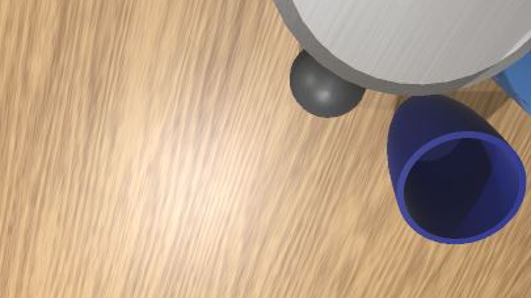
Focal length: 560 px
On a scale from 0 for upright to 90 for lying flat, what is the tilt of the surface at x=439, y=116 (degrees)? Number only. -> 2
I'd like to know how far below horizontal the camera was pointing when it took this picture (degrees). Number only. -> 65
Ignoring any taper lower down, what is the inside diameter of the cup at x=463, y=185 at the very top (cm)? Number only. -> 4.0
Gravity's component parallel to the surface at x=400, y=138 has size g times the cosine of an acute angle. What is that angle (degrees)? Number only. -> 3
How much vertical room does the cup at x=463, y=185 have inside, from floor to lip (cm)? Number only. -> 5.3
